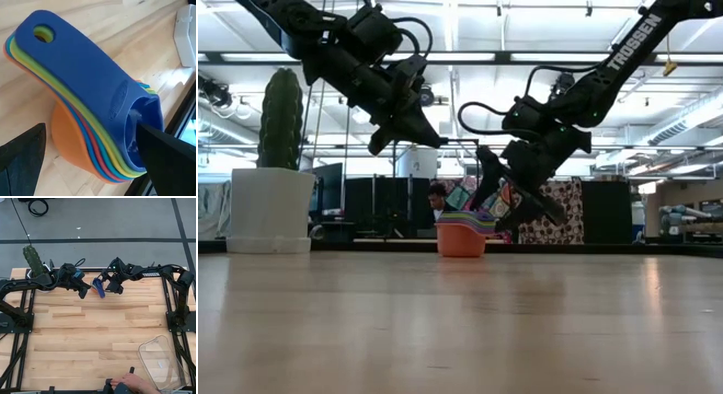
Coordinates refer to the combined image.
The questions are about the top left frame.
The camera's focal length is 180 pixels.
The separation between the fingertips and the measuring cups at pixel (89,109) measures 20 mm.
